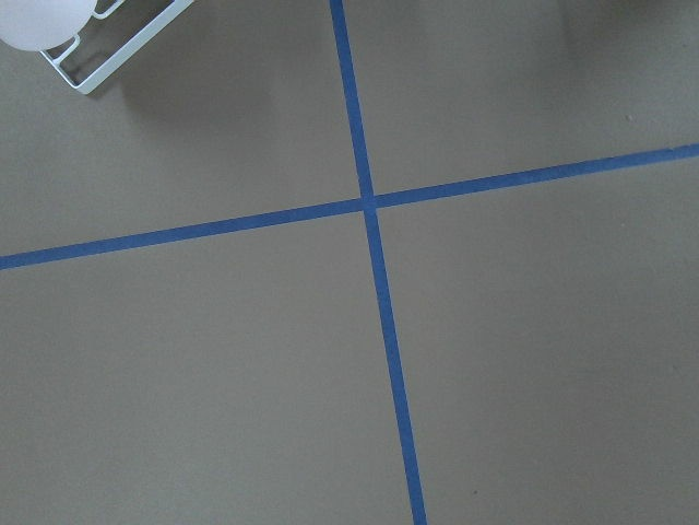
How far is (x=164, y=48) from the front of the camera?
0.393 meters

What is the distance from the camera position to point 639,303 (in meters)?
0.383

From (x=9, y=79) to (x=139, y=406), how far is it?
274 millimetres

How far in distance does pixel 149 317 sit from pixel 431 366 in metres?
0.219

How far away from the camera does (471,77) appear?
1.274 ft

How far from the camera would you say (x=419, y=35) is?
0.390 metres

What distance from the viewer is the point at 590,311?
38.4 cm

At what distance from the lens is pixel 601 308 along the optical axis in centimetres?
38.4

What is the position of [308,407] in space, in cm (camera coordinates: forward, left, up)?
(38.7, 3.2, -10.8)

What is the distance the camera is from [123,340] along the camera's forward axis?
0.390 meters

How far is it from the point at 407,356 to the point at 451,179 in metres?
0.138

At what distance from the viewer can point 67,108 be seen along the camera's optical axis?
15.49 inches

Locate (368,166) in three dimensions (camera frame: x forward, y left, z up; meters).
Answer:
(0.389, -0.014, 0.075)

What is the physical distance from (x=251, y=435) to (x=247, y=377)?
4.4 centimetres

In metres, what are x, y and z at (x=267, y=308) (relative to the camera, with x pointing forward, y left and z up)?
(0.389, 0.063, -0.033)

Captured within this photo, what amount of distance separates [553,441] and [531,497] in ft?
0.148

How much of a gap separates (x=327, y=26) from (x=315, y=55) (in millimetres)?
24

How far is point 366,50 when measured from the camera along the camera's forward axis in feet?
1.280
